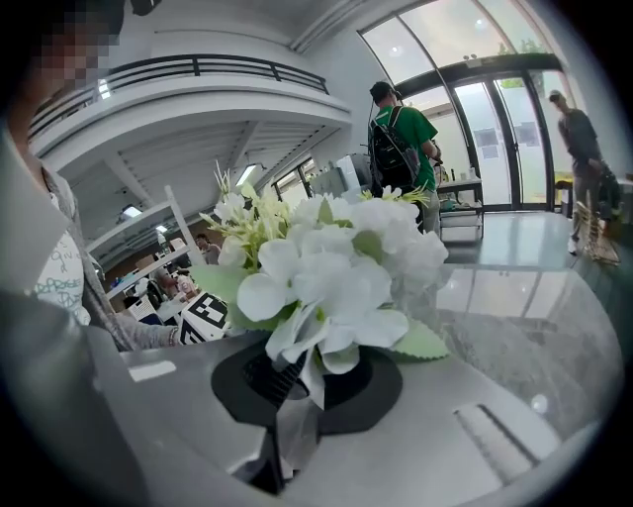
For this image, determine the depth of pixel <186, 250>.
about 3.4 feet
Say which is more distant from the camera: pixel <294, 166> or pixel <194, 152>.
pixel <294, 166>
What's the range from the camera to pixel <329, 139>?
about 10.0 feet
